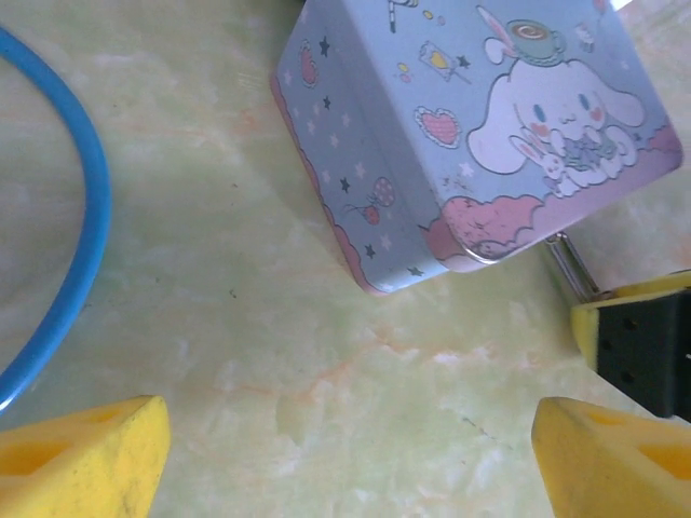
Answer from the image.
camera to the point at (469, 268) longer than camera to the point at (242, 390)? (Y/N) N.
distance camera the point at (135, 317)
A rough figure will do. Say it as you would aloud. Sixteen centimetres.
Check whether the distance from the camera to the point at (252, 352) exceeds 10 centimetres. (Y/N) Y.
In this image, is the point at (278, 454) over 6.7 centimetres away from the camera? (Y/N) Y.
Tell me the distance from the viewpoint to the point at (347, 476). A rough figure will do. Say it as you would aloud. Seventeen centimetres.
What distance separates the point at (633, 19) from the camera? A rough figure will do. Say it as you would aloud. Forty-one centimetres.
